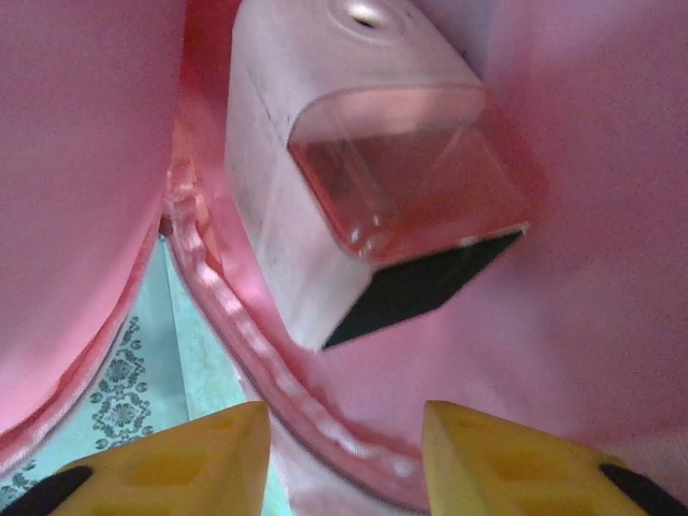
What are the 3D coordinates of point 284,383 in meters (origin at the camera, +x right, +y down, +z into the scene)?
(-0.026, 0.053, 0.187)

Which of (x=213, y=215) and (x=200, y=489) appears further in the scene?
(x=213, y=215)

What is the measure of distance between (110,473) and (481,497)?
0.178ft

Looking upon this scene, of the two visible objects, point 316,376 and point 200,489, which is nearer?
point 200,489

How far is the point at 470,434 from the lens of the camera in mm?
74

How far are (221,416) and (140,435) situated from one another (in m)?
0.59

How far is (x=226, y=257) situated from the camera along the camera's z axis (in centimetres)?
21.7

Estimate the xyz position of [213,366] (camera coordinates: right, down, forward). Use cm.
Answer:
(-13.7, 10.8, 44.1)

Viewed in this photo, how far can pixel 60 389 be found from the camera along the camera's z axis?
0.14 metres

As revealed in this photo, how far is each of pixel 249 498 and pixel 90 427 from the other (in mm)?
587

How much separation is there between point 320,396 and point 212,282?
0.08 metres

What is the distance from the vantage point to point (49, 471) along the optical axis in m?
0.51

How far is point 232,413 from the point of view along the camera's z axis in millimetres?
83

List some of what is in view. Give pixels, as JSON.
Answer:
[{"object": "bag", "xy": [602, 215]}]

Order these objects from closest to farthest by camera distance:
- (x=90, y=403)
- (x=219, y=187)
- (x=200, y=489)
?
(x=200, y=489)
(x=219, y=187)
(x=90, y=403)

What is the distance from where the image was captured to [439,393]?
0.454 ft

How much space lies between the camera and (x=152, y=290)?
2.037 feet

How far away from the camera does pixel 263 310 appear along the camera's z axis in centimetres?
19.9
